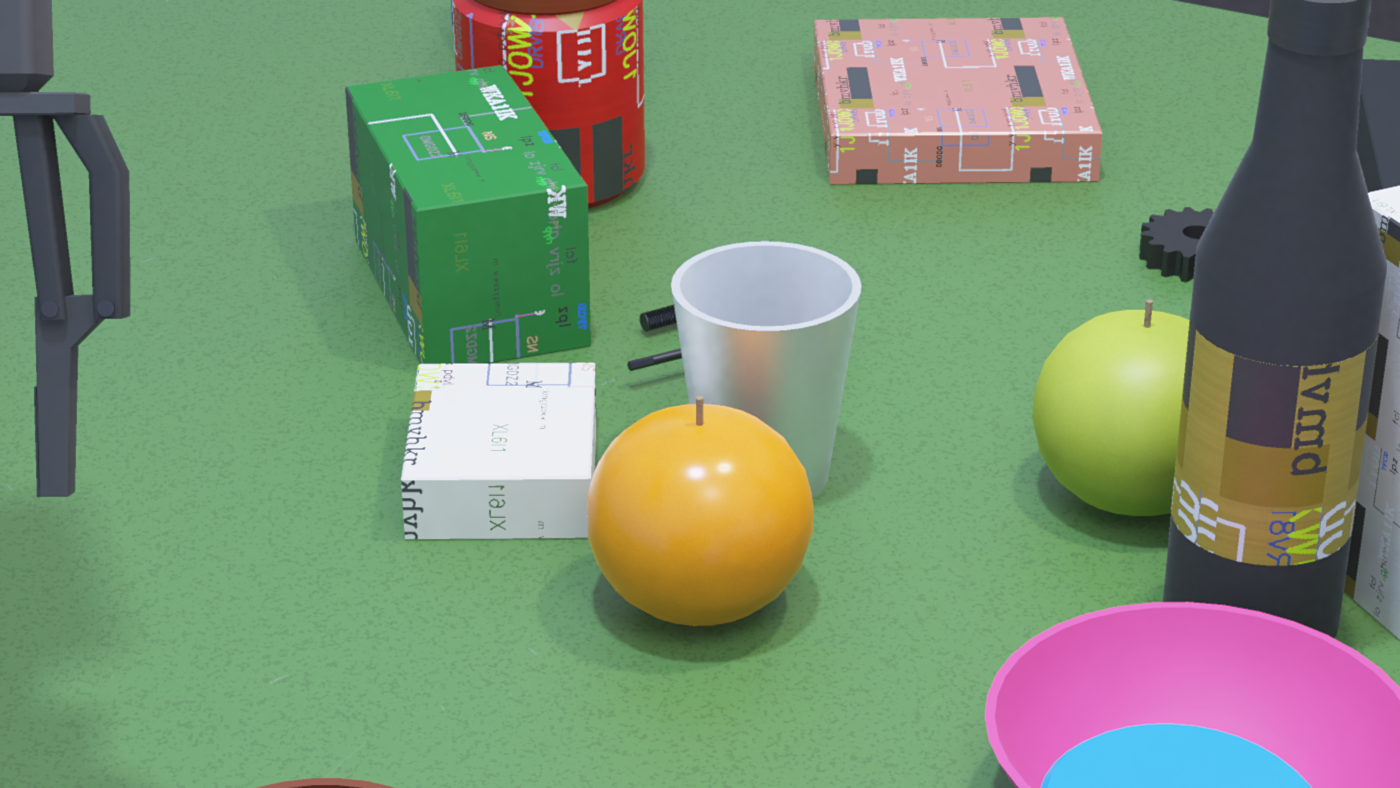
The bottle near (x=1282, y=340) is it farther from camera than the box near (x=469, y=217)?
No
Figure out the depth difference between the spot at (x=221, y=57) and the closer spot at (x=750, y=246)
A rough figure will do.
About 349 mm
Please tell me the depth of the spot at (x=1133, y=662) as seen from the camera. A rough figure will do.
About 927 mm
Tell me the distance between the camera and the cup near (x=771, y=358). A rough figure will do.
About 1001 mm
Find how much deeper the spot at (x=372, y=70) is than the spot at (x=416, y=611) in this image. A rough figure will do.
About 398 mm
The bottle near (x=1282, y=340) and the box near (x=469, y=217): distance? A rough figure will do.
About 343 mm
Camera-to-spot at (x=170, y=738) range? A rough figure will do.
About 924 mm
